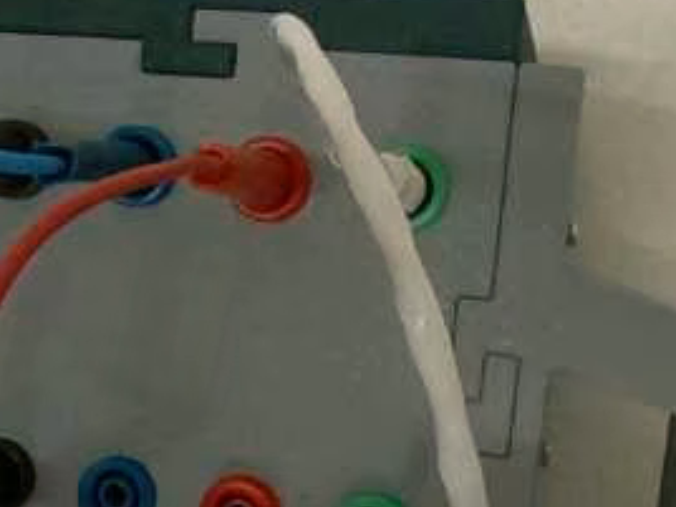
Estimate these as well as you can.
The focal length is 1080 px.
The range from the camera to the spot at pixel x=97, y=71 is 183 mm.
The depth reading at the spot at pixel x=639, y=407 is 239 mm.
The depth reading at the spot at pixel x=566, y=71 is 168 mm.
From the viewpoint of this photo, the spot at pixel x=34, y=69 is 186 mm away.
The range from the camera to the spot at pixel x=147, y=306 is 182 mm.
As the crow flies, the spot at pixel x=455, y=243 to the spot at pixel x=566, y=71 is 31 mm.
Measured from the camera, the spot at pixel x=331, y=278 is 175 mm away.
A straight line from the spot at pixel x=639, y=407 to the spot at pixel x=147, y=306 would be 118 mm long.
